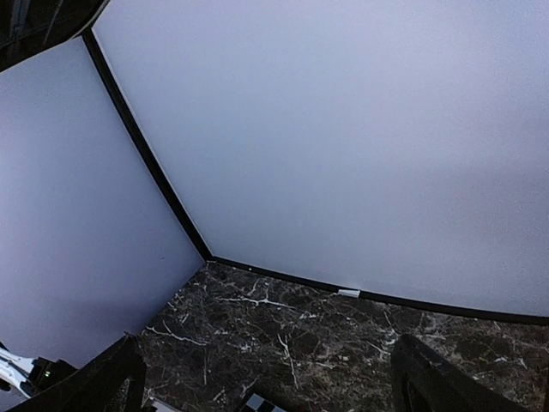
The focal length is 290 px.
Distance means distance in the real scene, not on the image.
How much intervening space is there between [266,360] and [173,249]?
0.57m

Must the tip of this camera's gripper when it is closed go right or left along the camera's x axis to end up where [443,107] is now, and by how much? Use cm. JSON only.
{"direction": "right", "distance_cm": 26.4}

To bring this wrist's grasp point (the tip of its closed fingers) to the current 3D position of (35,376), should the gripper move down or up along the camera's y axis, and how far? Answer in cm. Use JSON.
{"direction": "down", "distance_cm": 20.3}

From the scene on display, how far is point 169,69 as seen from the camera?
653mm

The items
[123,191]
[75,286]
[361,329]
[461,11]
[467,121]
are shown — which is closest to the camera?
[461,11]

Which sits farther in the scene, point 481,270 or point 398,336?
point 398,336

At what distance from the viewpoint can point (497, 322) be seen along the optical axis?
0.47 m

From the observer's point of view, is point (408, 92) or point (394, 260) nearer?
point (408, 92)

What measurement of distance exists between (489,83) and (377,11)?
0.621 ft

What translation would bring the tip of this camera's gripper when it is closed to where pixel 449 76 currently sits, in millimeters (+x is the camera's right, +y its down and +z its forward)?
(260, -236, 241)

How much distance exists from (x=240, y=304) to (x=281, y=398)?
1.131 feet

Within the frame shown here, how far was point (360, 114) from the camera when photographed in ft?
1.51

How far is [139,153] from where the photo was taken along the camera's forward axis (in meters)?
0.93

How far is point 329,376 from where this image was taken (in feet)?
1.82

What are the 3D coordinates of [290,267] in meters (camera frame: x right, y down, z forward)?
(0.072, 0.182, 0.872)

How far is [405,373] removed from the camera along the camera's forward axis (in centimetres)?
8.3

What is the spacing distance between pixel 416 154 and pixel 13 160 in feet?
3.19

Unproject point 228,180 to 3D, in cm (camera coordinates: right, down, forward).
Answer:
(-10.3, -7.0, 78.9)

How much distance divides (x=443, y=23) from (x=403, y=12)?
0.189ft

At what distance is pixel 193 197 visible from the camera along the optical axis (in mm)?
957

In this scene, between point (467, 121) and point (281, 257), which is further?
point (281, 257)

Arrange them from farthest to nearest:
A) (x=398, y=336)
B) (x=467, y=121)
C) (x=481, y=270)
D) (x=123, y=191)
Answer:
(x=123, y=191), (x=398, y=336), (x=481, y=270), (x=467, y=121)

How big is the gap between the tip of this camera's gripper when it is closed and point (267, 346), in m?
0.66

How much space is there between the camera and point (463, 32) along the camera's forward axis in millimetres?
284

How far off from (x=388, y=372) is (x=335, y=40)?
2.060 ft

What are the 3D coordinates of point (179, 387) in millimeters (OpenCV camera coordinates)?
(-228, 474, 650)

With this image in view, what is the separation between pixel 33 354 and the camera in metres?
0.63
